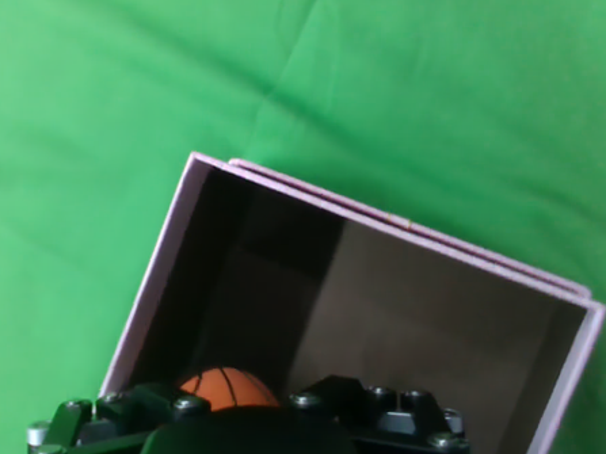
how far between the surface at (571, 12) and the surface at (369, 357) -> about 170 mm
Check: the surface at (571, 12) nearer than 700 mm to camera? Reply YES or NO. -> YES
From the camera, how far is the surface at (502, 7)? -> about 274 mm
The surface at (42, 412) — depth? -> about 307 mm
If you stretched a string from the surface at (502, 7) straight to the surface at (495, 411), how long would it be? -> about 172 mm
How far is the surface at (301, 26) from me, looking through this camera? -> about 292 mm
